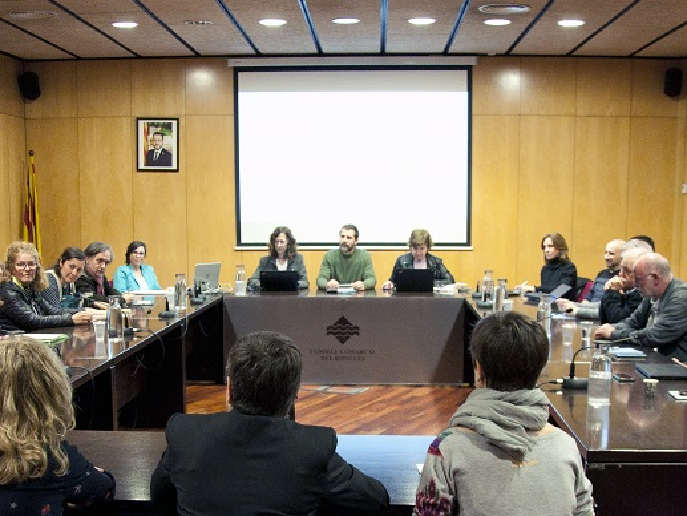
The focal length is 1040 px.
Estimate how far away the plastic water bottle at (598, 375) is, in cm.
376.2
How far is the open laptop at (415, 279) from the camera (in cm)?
826.6
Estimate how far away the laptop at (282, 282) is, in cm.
820.3
